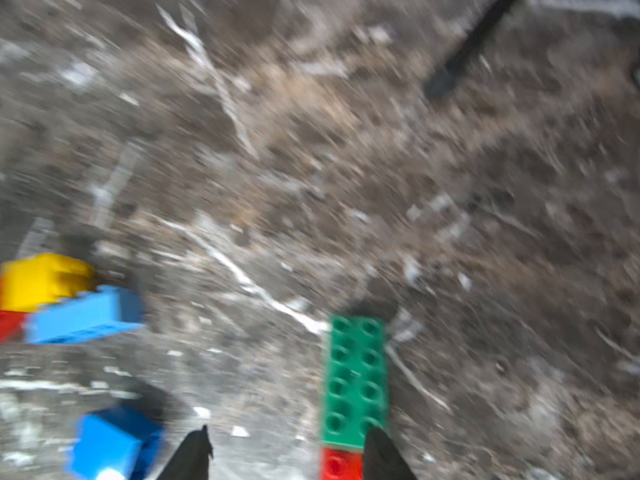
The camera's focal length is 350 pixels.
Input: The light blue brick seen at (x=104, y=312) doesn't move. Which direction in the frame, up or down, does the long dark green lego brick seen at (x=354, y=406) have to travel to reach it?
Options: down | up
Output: up
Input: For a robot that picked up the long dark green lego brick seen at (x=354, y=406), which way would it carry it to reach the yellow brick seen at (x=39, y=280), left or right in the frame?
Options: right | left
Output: left
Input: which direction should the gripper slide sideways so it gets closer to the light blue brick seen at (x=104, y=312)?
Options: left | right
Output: left
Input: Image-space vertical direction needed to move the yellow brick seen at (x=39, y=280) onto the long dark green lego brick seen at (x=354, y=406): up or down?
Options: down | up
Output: down
